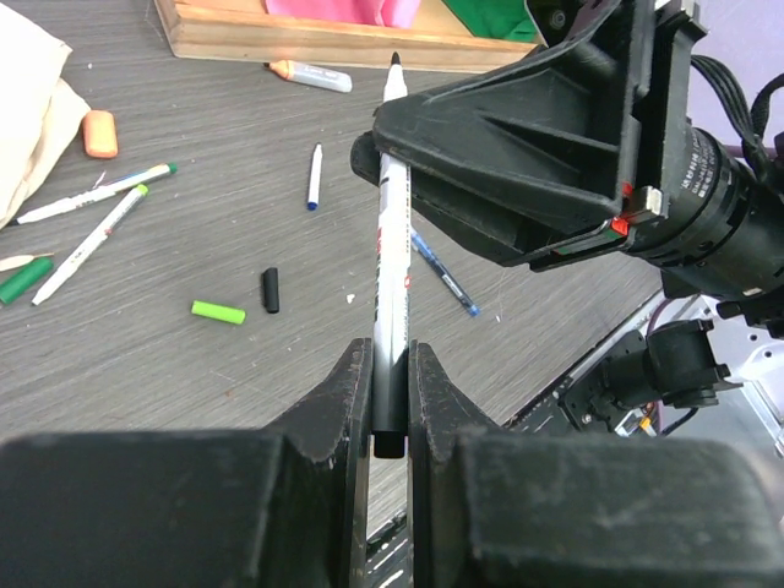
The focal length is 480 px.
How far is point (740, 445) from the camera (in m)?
0.69
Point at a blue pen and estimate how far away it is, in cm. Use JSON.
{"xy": [461, 297], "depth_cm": 53.6}
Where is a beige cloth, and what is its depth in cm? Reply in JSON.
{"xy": [42, 113], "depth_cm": 36.0}
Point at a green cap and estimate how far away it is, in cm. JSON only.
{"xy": [202, 309], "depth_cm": 39.2}
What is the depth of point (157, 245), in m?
0.41
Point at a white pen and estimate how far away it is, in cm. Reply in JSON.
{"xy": [99, 235], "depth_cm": 38.0}
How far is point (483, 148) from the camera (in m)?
0.15
